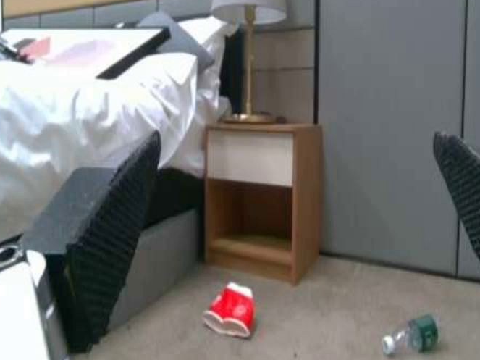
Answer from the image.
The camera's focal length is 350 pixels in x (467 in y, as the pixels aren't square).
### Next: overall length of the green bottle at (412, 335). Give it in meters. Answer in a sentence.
In the real world, the longest dimension of the green bottle at (412, 335) is about 0.141m.

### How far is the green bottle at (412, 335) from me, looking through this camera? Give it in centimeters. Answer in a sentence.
The estimated depth of the green bottle at (412, 335) from the camera is 85.1cm.

